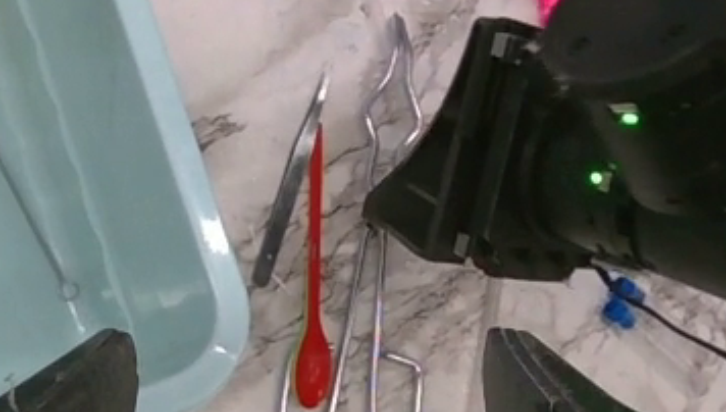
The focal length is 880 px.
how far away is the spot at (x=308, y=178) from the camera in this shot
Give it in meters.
about 0.458 meters
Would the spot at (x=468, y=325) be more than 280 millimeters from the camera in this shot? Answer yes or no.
yes
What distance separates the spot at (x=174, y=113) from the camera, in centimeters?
about 28.5 centimeters
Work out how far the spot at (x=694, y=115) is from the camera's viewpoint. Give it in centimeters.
about 22.8 centimeters
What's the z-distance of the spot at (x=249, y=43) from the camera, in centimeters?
about 46.3 centimeters
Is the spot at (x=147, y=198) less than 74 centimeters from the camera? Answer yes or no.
yes
